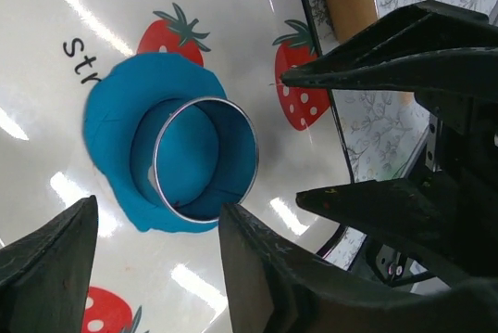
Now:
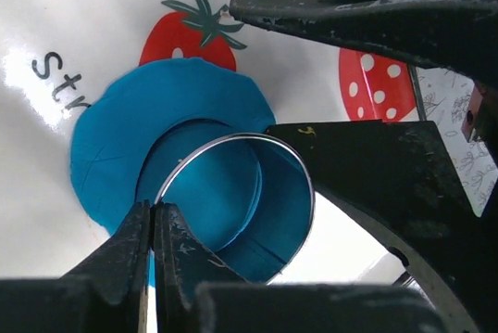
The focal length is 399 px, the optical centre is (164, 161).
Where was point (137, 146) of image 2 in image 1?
[133, 113]
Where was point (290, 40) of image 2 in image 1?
[240, 48]
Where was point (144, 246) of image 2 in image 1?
on the gripper
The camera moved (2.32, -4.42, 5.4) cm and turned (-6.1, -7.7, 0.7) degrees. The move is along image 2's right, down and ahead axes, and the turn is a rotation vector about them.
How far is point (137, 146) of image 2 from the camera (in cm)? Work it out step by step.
Match in image 1: (133, 113)
Lens distortion: small
Corrected for the turn = (133, 113) rotated by (6.1, 7.7, -0.7) degrees = (186, 69)
Parallax in y = 69 − 146 = -77 px
Pixels from centre = 69 − 161 = -92 px
Depth = (focal length × move down − pixels from centre × move ahead) / parallax = (399 × (-4.42) − (-92) × 5.4) / (-77) = (-1763.58 − (-496.8)) / (-77) = -1266.78 / (-77) = 16.5 cm
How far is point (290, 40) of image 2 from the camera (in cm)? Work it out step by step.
Match in image 1: (240, 48)
Lens distortion: small
Corrected for the turn = (240, 48) rotated by (6.1, 7.7, -0.7) degrees = (300, -6)
Parallax in y = -6 − 40 = -46 px
Pixels from centre = -6 − 161 = -167 px
Depth = (focal length × move down − pixels from centre × move ahead) / parallax = (399 × (-4.42) − (-167) × 5.4) / (-46) = (-1763.58 − (-901.8)) / (-46) = -861.78 / (-46) = 18.7 cm
